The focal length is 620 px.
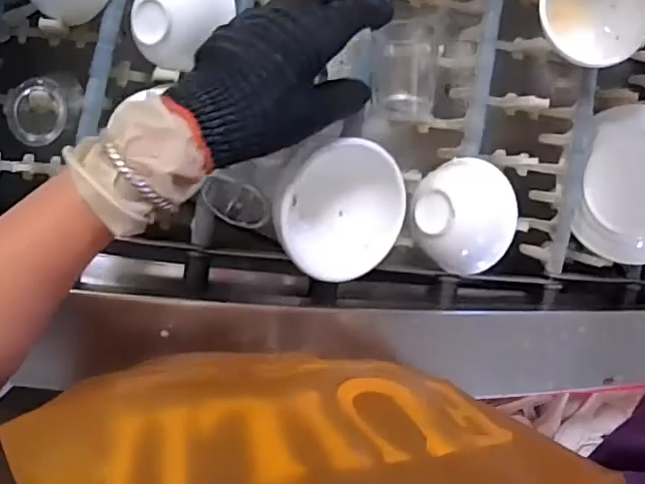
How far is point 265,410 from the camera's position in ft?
0.880

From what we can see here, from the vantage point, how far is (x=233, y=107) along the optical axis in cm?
31.7

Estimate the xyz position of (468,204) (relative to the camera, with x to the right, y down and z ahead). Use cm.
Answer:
(10.8, -2.7, 44.6)

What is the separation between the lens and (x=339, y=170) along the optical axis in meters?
0.483

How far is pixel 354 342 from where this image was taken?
1.555ft

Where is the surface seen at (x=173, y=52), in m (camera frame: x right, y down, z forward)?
(-0.109, -0.130, 0.415)

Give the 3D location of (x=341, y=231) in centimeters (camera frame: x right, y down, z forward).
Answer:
(1.4, -0.8, 45.7)

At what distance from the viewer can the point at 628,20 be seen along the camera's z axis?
1.476 ft

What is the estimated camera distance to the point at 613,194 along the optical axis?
513mm

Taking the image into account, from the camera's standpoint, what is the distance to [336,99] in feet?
1.197

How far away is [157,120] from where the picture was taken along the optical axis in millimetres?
305

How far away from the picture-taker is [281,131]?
336mm
